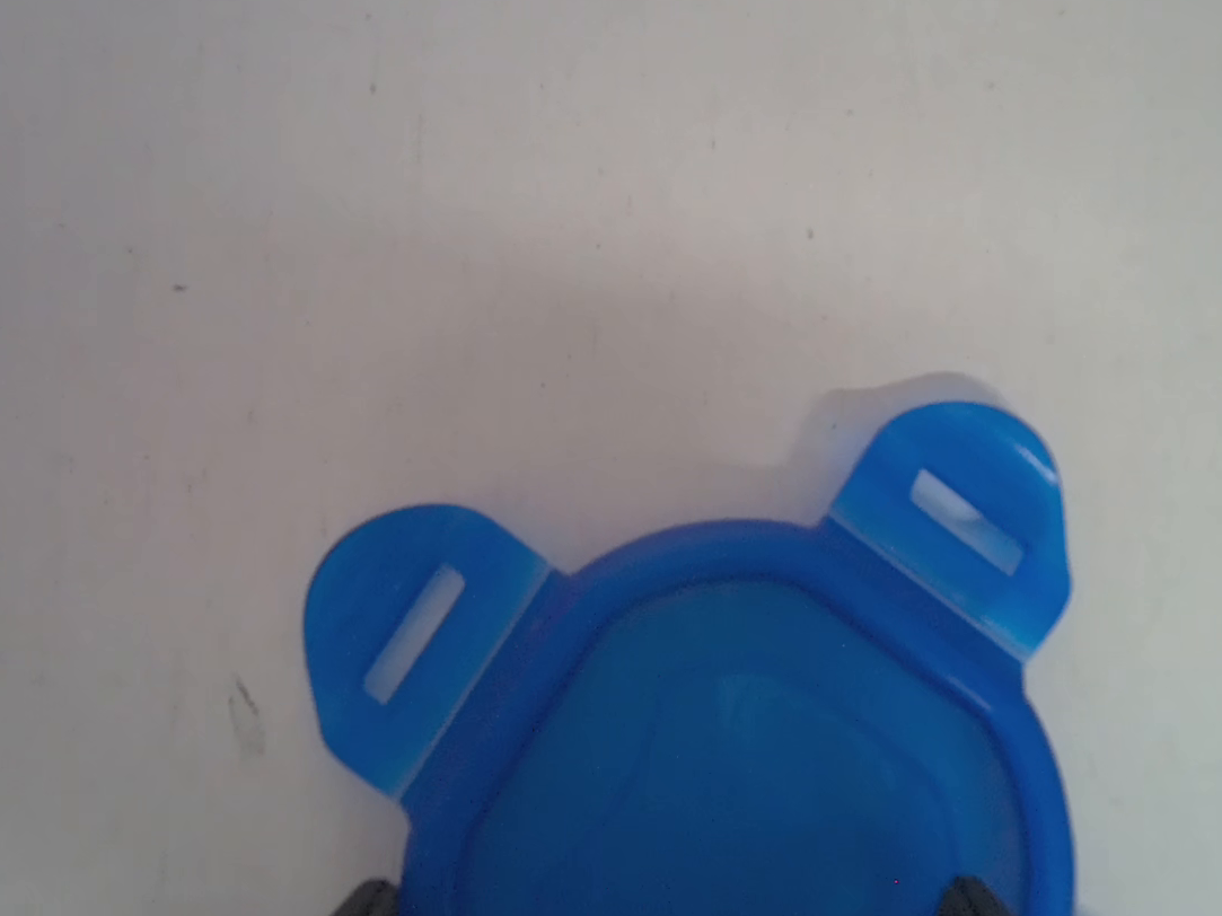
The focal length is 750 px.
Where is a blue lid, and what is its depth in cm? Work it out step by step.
Location: (705, 747)
Edge pixels: (408, 854), (1040, 729)
Size in the image = sqrt((1040 - 408)**2 + (854 - 729)**2) = 644 px
Actual size ~ 7.8 cm
Distance = focal length * actual size / size in the image = 750 * 7.8 / 644 = 9.1 cm
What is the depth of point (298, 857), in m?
0.098
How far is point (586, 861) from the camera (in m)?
0.088
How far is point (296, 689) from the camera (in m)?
0.099
